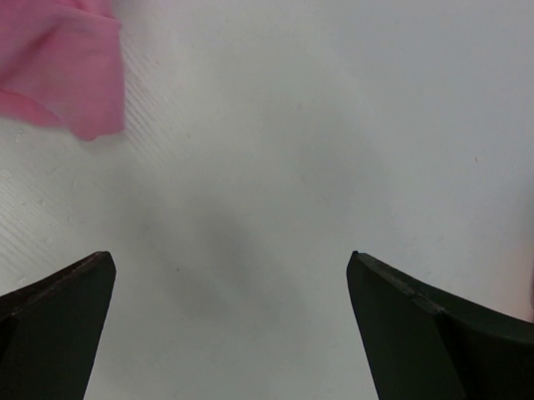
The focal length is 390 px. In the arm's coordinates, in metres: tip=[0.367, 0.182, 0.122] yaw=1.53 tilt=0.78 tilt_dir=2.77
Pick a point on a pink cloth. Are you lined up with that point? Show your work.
Pink cloth: at (19, 44)
Where the gripper would land if lowered straight down: (176, 215)
Offset right in the picture ≈ -0.084 m
Offset up in the picture ≈ 0.099 m
Picture right, in the arm's axes = (cos(yaw), sin(yaw)) = (cos(1.53), sin(1.53)) = (0.041, 0.999)
Picture up, in the arm's axes = (-sin(yaw), cos(yaw)) = (-0.999, 0.041)
Move = offset right * picture right + offset up * picture up = -0.084 * (0.041, 0.999) + 0.099 * (-0.999, 0.041) = (-0.102, -0.080) m
New position = tip + move = (0.367, 0.182) + (-0.102, -0.080) = (0.265, 0.102) m
Length of the move = sqrt((-0.102)^2 + (-0.080)^2) = 0.130 m
Lined up (within 0.02 m)? 0.130 >= 0.02, so no
